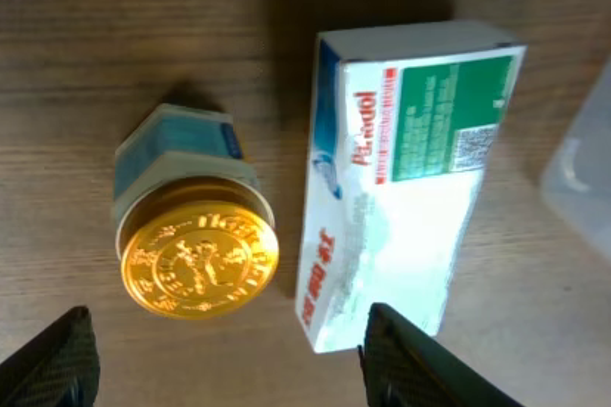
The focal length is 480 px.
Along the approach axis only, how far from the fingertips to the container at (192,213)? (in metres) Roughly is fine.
approximately 0.02 m

